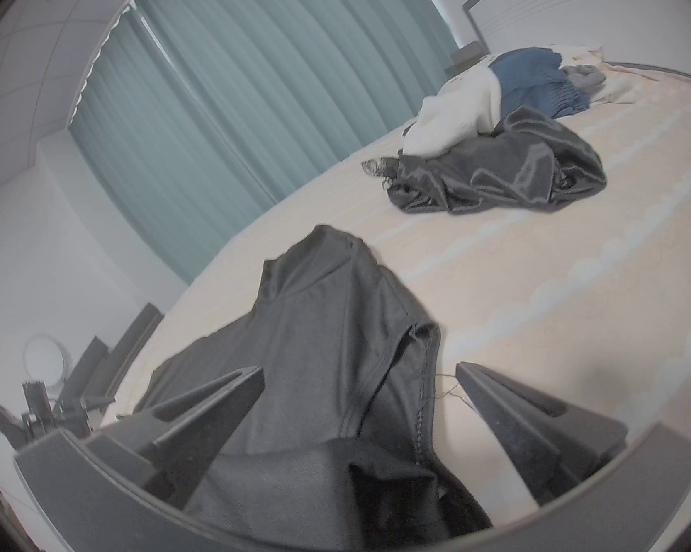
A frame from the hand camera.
the spot at pixel x=225, y=134 depth: 4 feet
depth order the spot at pixel x=208, y=256 vs the spot at pixel x=397, y=339 - farther: the spot at pixel x=208, y=256
the spot at pixel x=196, y=273 distance from viewpoint: 7 feet
the spot at pixel x=179, y=178 distance from viewpoint: 5 feet
